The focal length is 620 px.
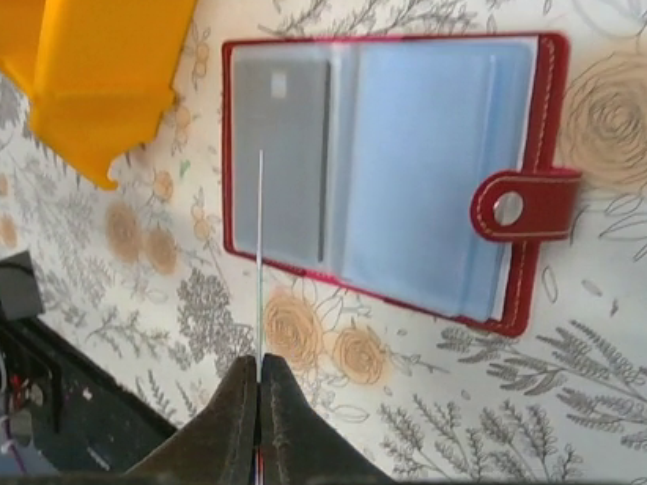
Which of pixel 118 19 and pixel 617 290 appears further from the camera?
pixel 118 19

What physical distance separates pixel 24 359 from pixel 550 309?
0.462 m

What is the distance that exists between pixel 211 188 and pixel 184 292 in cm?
6.9

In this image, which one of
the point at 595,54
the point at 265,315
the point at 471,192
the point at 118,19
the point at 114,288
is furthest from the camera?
the point at 114,288

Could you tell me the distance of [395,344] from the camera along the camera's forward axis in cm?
26.8

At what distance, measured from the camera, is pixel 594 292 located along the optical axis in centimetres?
21.3

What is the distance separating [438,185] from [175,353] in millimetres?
215

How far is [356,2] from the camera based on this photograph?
25.2 cm

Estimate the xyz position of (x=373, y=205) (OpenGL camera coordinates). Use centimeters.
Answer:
(2.0, 1.4, -25.2)

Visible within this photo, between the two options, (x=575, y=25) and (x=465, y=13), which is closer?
(x=575, y=25)

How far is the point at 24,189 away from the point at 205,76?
235mm

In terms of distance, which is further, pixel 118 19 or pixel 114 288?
pixel 114 288

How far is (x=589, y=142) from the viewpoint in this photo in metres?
0.206

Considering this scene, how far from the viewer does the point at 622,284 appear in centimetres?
20.7

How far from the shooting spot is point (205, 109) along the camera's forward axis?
1.041ft

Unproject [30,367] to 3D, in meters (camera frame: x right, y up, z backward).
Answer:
(-0.256, -0.109, -0.513)

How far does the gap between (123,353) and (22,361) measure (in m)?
0.172

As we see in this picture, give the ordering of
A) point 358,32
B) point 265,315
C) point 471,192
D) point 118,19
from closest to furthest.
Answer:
1. point 471,192
2. point 358,32
3. point 118,19
4. point 265,315

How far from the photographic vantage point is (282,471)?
77mm

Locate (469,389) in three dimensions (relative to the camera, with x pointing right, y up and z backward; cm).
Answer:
(5.8, -5.9, -24.8)

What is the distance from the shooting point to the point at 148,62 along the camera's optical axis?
303 mm

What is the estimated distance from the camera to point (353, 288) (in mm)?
272
